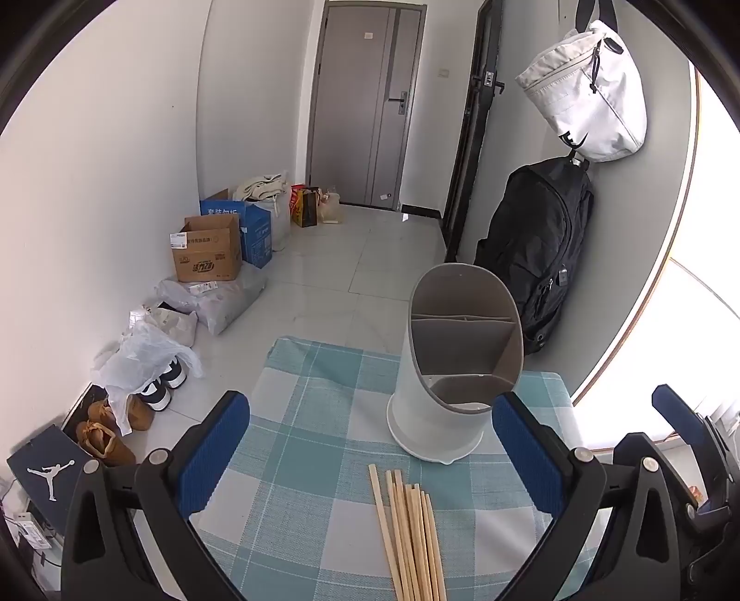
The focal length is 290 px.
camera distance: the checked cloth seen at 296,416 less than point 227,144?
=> Yes.
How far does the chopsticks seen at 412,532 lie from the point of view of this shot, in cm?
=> 20.5 cm.
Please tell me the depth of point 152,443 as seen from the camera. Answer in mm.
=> 570 mm.
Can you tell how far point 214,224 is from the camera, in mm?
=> 989 mm.
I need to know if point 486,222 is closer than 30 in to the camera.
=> No.
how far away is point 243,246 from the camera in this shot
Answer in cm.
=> 117.3 cm.
